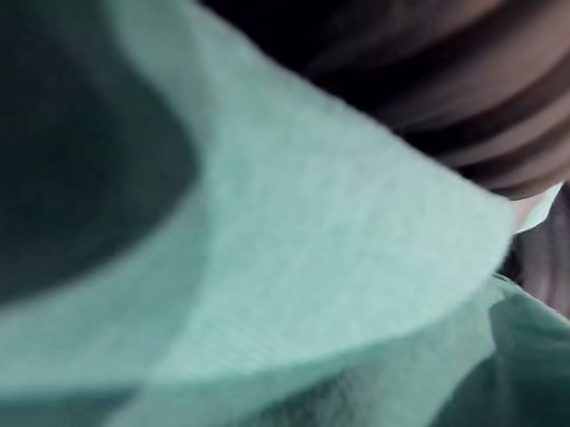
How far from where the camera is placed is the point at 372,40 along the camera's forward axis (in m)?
0.053

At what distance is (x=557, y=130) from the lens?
62 millimetres

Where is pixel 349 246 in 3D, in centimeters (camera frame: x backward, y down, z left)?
(-5.2, 0.5, -1.1)

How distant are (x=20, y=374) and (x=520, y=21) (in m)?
0.092

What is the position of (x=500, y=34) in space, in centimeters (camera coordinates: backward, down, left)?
(-5.1, -3.6, -4.0)

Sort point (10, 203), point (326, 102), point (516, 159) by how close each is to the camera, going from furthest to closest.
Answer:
point (516, 159)
point (326, 102)
point (10, 203)

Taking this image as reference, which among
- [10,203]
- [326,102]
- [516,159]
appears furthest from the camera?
[516,159]

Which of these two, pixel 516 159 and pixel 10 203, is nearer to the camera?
pixel 10 203

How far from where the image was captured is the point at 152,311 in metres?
0.042

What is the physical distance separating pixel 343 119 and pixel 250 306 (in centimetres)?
3.7

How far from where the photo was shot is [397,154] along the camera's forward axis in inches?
2.13

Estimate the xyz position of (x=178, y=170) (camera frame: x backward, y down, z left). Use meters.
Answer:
(-0.042, -0.008, 0.018)

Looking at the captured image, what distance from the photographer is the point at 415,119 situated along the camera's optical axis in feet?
0.212

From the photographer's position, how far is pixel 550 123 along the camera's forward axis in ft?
0.198

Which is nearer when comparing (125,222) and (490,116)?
(125,222)

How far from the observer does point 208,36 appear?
0.039 meters

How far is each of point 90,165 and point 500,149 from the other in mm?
89

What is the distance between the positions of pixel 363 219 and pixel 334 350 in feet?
0.088

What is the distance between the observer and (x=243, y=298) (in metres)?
0.046

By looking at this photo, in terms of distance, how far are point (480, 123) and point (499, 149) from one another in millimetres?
10

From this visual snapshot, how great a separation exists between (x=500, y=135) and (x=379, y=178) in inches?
1.52

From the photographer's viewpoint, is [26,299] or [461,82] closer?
[26,299]

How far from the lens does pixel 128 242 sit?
1.62 inches
